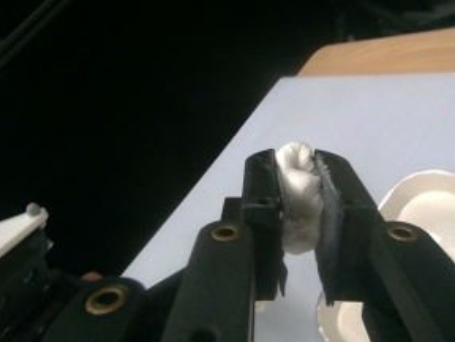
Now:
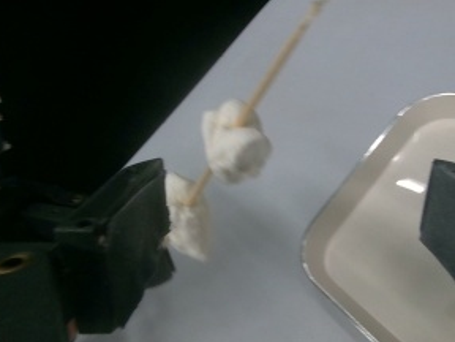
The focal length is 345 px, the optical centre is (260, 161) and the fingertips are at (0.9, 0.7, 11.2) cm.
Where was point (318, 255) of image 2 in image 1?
[332, 319]
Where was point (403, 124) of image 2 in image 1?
[396, 197]
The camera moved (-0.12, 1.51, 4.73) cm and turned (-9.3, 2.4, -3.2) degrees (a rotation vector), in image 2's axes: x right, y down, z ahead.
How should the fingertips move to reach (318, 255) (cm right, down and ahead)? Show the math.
In image 1: (332, 319)
Lens distortion: small
Corrected for the turn = (332, 319) rotated by (9.3, -2.4, 3.2) degrees = (306, 258)
Shift in x = 306 - 318 = -12 px
Pixels from centre = 306 - 260 = 46 px
Depth = (focal length · move right - pixels from centre · move ahead) / shift = (345 · (-0.12) - 46 · 4.73) / (-12) = (-41.4 - 217.58) / (-12) = -258.98 / (-12) = 21.6 cm
Right of the camera = (x - centre x) · depth / focal length = (318 - 260) · 21.6 / 345 = 3.6 cm
Down from the camera = (y - centre y) · depth / focal length = (255 - 161) · 21.6 / 345 = 5.9 cm
Offset = (right, down, depth) - fingertips = (3.6, 5.9, 21.6) - (0.9, 0.7, 11.2) = (2.7, 5.2, 10.4) cm
Would closing now pinch that exact spot? no
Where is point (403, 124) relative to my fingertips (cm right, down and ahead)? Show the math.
In image 1: (396, 197)
Lens distortion: small
Corrected for the turn = (396, 197) rotated by (9.3, -2.4, 3.2) degrees = (378, 148)
Shift in x = 378 - 403 = -25 px
Pixels from centre = 378 - 260 = 118 px
Depth = (focal length · move right - pixels from centre · move ahead) / shift = (345 · (-0.12) - 118 · 4.73) / (-25) = (-41.4 - 558.14) / (-25) = -599.54 / (-25) = 24.0 cm
Right of the camera ≈ 10.1 cm
Down from the camera ≈ -2.6 cm
Offset = (right, down, depth) - fingertips = (10.1, -2.6, 24.0) - (0.9, 0.7, 11.2) = (9.2, -3.3, 12.8) cm
Would closing now pinch that exact spot? no
